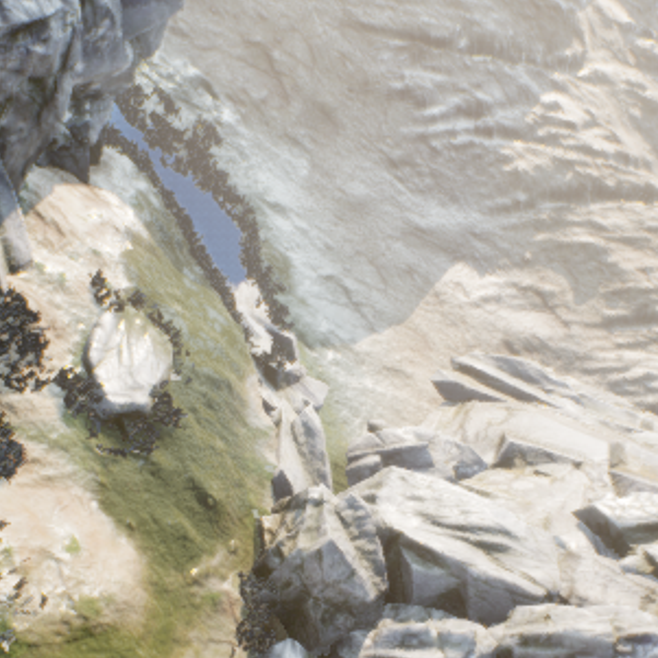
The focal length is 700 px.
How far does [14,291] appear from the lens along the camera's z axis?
14600 mm

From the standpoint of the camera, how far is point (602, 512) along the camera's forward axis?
850 inches

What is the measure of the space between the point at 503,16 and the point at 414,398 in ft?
107

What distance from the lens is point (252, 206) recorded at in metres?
30.1

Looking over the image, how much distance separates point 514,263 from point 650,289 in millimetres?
9588

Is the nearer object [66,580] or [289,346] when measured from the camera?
[66,580]

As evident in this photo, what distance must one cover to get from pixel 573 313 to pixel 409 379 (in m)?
14.4

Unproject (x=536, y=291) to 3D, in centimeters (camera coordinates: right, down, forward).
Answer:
(1150, -174, 3941)

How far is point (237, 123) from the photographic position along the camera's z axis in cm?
3291

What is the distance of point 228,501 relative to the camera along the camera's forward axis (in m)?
17.3

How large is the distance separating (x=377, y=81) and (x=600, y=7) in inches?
1210

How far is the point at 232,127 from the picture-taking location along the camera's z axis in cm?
3258

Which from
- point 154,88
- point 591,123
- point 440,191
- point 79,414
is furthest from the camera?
point 591,123

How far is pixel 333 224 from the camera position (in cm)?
3405

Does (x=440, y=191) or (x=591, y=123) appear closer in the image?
(x=440, y=191)

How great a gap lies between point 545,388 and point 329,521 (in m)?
19.4

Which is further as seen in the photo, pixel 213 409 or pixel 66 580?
pixel 213 409

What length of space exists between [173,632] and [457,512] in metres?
9.66

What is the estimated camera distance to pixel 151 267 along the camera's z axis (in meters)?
21.2

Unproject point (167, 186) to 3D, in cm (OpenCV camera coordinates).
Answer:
(-584, -486, 2701)

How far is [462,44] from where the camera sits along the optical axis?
47.1m

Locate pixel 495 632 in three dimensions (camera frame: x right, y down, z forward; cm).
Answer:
(419, 765, 1639)

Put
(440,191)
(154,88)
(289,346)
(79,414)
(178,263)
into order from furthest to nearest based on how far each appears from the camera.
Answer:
(440,191) → (154,88) → (289,346) → (178,263) → (79,414)
